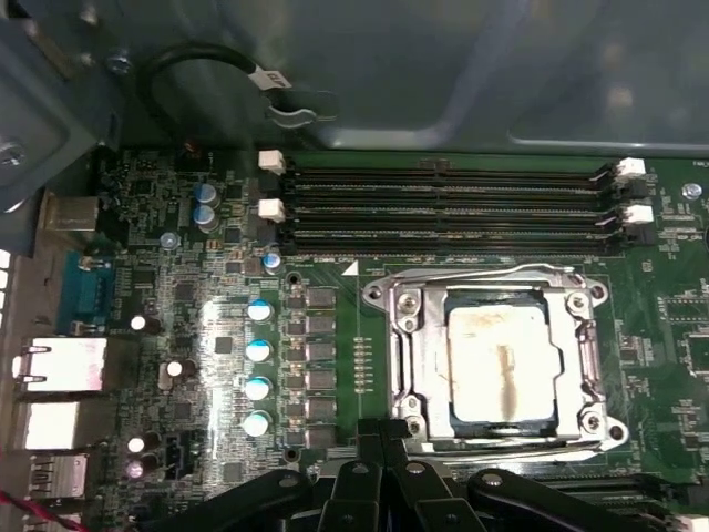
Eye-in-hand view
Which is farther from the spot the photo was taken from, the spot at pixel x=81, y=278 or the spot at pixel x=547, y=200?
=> spot at pixel x=547, y=200
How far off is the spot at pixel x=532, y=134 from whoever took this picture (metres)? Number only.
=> 0.184
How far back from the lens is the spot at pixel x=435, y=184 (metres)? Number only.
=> 0.187
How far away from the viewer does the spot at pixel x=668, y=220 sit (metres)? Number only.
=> 0.194
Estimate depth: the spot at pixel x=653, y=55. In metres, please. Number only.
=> 0.138
